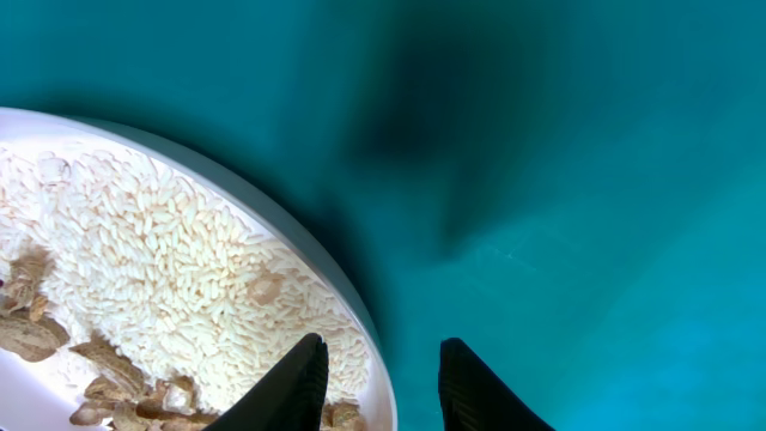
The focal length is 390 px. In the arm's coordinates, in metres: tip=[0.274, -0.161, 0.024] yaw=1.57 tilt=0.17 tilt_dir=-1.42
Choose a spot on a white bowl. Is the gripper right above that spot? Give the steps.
White bowl: at (36, 411)
Spot straight below the gripper: (397, 282)
Error right in the image ≈ -0.154 m
Error up in the image ≈ -0.082 m
Image right, in the arm's axes = (cos(yaw), sin(yaw)) = (cos(1.57), sin(1.57)) = (0.001, 1.000)
Image up, in the arm's axes = (-sin(yaw), cos(yaw)) = (-1.000, 0.001)
Move = error right × image right + error up × image up = -0.154 × (0.001, 1.000) + (-0.082) × (-1.000, 0.001) = (0.082, -0.154) m
Target = tip + move = (0.274, -0.161) + (0.082, -0.154) = (0.356, -0.315) m
Distance to move = √(0.082² + (-0.154)²) = 0.174 m
Lined up (within 0.02 m)? 0.174 ≥ 0.02, so no
